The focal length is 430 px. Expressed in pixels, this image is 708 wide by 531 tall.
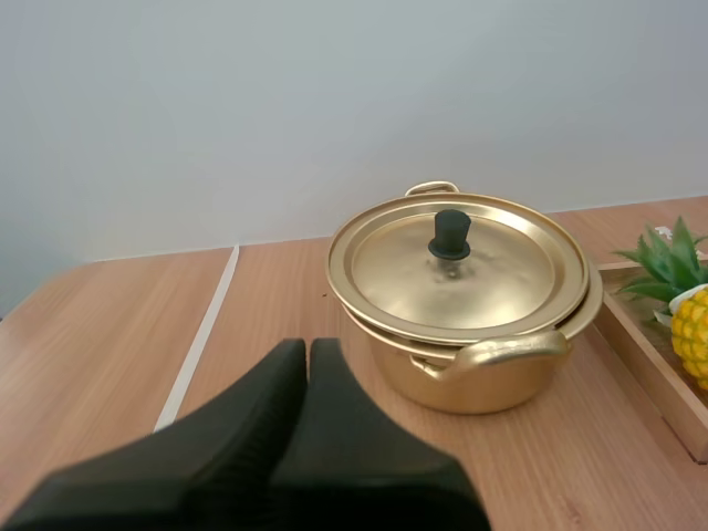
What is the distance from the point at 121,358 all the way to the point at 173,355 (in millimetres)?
45

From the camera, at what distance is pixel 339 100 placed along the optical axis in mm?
419

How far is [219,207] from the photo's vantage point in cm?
47.6

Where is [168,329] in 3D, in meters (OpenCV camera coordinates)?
(-0.172, 0.058, 0.382)

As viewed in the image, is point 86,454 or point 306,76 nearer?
point 86,454

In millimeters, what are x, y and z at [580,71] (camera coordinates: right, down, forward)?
(212, -187, 413)

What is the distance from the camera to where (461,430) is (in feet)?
0.862

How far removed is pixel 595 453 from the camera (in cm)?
24.1

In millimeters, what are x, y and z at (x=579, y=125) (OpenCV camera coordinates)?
(224, -143, 440)

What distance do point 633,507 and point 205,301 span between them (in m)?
0.360

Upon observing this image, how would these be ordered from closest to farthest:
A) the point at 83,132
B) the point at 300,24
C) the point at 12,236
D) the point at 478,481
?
the point at 478,481
the point at 300,24
the point at 83,132
the point at 12,236

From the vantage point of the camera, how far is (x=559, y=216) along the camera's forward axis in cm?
48.4

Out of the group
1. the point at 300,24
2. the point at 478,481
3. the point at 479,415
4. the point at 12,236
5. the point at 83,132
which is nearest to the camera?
the point at 478,481

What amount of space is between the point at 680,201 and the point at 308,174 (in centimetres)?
41.7

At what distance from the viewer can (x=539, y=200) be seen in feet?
1.585

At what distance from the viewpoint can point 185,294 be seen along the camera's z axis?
0.427 m

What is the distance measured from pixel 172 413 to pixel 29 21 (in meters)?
0.363

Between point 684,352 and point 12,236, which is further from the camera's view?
point 12,236

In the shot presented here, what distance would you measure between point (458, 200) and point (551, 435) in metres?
0.181

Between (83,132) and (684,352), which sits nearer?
(684,352)

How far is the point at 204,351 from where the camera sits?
0.351 meters

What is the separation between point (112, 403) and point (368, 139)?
12.78 inches

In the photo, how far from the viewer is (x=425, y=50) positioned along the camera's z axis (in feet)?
1.308
